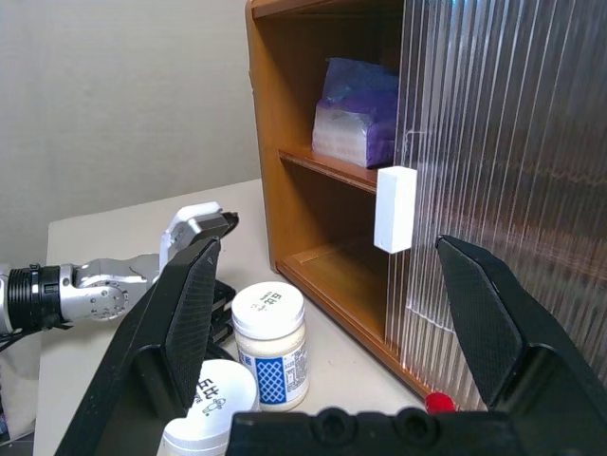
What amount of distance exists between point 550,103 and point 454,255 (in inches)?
4.77

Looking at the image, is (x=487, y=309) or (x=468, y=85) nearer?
(x=487, y=309)

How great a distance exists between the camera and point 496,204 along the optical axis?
205 millimetres

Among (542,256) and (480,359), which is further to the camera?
(542,256)

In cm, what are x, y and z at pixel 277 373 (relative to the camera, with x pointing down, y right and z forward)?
(11.1, -1.6, 28.2)

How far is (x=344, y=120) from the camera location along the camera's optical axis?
13.97 inches

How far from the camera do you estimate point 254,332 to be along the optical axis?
0.888ft

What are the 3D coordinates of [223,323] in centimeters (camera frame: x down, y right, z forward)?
(8.8, -6.8, 34.1)

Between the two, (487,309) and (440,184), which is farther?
(440,184)

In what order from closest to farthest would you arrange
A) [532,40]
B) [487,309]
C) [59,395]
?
[487,309], [532,40], [59,395]

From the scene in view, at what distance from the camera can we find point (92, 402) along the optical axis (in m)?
0.060

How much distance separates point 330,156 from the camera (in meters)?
0.381

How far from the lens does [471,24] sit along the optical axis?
0.188m

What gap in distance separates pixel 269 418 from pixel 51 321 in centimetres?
35.3

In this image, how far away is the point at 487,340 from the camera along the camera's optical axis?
0.080 m

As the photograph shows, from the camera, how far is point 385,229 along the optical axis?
0.842 feet

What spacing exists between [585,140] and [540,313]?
13.3 centimetres

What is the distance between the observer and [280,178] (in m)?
0.431

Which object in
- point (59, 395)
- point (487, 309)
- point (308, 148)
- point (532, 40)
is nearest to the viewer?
point (487, 309)

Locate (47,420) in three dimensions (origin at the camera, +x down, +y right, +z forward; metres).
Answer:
(0.157, -0.203, 0.299)

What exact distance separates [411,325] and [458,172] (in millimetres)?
127

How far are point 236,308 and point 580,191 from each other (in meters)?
0.225

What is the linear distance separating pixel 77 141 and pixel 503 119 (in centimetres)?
94.9
